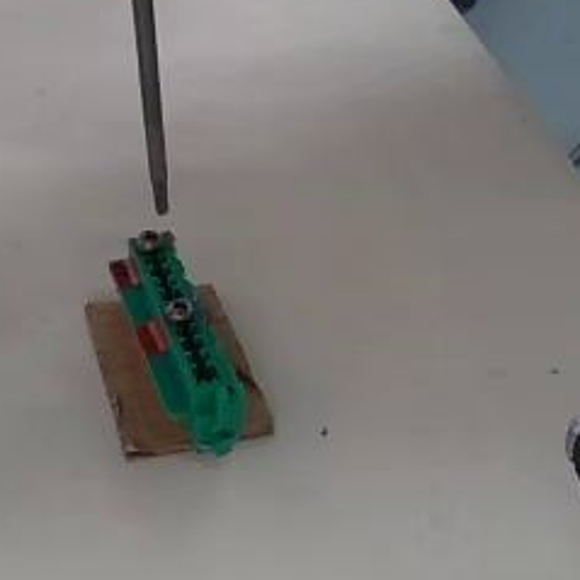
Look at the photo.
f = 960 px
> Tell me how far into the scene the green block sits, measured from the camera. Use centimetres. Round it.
~16 cm
